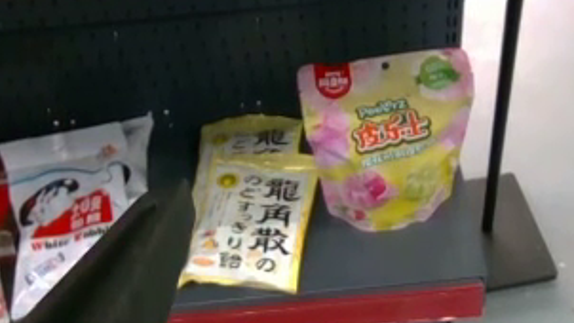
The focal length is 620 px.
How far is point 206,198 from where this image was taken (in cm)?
74.5

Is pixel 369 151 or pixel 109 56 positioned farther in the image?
pixel 109 56

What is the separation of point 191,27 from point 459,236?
1.323 ft

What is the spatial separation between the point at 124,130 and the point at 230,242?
0.773 feet

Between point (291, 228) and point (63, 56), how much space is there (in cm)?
35.6

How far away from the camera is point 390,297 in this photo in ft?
2.121

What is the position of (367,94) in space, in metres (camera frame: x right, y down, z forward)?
(0.081, -0.064, 0.610)

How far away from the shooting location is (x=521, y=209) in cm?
125.9

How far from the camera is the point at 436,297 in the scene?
64.2 cm

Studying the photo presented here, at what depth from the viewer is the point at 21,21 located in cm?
78.7

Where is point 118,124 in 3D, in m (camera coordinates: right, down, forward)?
(-0.198, -0.041, 0.805)

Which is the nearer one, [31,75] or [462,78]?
[462,78]

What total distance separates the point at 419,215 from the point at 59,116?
493 mm

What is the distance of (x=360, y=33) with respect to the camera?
790mm

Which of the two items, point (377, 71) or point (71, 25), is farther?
point (71, 25)

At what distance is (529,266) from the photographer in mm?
1179

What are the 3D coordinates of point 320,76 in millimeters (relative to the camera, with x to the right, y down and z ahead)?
(35, -79, 607)

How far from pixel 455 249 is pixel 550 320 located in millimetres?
575

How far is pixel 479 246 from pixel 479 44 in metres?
1.004

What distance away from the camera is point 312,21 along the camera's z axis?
0.779 metres

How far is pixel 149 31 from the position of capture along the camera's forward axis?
2.592 feet
